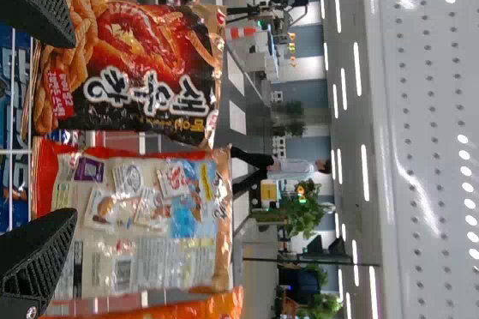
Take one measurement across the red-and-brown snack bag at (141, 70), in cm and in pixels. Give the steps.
Actual size ≈ 19.5 cm
Edge pixels: (34, 62), (220, 77)
Size in pixels = √((220 − 34)² + (77 − 62)²) = 187 px
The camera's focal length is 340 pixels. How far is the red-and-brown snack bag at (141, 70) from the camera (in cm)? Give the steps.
Distance from the camera = focal length × actual size ÷ size in pixels = 340 × 19.5 ÷ 187 = 35.5 cm
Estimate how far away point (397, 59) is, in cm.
35.4
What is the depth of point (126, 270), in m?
0.349
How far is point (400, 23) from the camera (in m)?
0.355
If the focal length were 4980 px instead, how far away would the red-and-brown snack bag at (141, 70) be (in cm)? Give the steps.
Distance from the camera = focal length × actual size ÷ size in pixels = 4980 × 19.5 ÷ 187 = 519.3 cm
